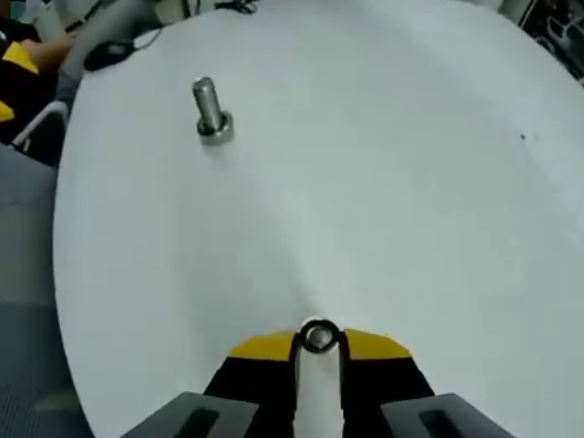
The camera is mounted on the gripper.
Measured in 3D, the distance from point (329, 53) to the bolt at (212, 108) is 20.1 centimeters.
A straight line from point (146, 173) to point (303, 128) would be 16.4 centimeters long.
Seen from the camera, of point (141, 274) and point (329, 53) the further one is point (329, 53).
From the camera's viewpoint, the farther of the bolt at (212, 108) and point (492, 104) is point (492, 104).
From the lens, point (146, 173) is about 24.3 centimeters away.
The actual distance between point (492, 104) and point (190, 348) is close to 45.4 centimeters.
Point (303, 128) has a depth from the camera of 26.2 centimeters.
